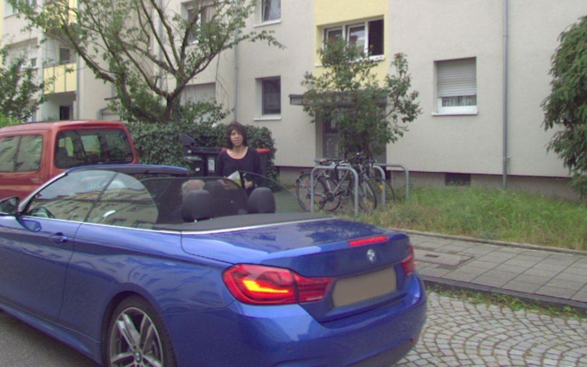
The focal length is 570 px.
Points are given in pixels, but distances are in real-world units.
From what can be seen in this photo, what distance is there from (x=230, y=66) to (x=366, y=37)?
4.71 meters

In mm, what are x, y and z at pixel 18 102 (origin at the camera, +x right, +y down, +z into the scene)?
(-10747, -3064, 21452)

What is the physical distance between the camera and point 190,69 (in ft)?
51.8

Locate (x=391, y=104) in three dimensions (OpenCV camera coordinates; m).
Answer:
(1.98, -1.57, 11.48)

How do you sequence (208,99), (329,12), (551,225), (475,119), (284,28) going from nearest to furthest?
(551,225) < (475,119) < (329,12) < (284,28) < (208,99)

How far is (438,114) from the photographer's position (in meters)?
13.2

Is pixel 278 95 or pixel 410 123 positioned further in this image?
pixel 278 95

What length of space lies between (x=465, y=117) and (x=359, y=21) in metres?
3.83

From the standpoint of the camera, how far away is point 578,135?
9.53 meters

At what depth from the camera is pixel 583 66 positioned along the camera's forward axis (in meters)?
8.68

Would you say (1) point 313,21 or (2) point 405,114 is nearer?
(2) point 405,114

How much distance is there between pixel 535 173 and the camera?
12.1 meters

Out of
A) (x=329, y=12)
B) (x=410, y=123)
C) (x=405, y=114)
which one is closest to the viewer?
(x=405, y=114)

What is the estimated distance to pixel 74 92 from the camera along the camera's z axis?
930 inches

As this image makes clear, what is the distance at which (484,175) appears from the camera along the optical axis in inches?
508

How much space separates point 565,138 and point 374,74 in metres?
4.00

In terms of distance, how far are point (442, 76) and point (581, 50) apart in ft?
13.7

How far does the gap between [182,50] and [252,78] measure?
7.99 feet

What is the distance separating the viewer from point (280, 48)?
15.9 m

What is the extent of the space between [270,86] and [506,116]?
7.20 m

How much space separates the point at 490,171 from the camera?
1259 centimetres

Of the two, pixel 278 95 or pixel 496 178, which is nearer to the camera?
pixel 496 178

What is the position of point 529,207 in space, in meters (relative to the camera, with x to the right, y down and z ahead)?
(3.32, 0.31, 8.28)
